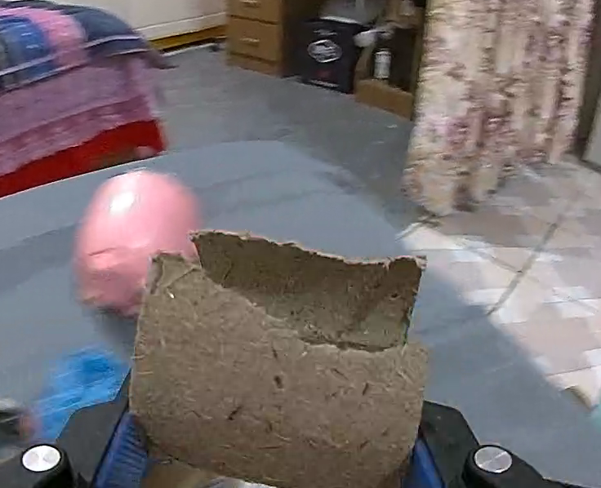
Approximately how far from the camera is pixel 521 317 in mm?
1041

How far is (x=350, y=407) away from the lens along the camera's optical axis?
3.44 inches

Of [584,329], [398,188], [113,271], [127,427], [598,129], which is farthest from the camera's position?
[598,129]

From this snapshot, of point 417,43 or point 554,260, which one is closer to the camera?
point 554,260

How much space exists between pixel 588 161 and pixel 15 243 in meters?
1.94

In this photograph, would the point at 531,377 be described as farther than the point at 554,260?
No

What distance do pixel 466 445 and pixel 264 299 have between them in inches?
1.98

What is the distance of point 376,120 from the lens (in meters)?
1.93

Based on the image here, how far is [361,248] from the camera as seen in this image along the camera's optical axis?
378 mm

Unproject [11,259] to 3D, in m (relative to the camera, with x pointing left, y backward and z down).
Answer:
(0.215, -0.332, 0.012)

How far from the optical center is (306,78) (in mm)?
2288

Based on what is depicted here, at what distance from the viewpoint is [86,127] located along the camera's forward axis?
1.16 metres

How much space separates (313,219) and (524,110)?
117.0 cm

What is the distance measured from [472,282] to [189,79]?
175.4cm

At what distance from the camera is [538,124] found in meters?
1.43

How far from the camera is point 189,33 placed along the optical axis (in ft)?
9.29

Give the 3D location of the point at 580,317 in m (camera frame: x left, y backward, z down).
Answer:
(-0.654, -1.036, 0.169)

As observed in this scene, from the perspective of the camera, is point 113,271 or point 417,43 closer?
point 113,271

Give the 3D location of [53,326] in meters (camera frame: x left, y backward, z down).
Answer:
(0.158, -0.295, 0.054)

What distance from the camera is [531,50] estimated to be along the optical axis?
3.910 ft

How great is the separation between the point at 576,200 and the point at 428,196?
2.065 ft

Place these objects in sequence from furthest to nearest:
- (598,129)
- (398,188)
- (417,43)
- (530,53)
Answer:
(417,43) > (598,129) > (398,188) > (530,53)

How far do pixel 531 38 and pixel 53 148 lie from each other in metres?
1.27
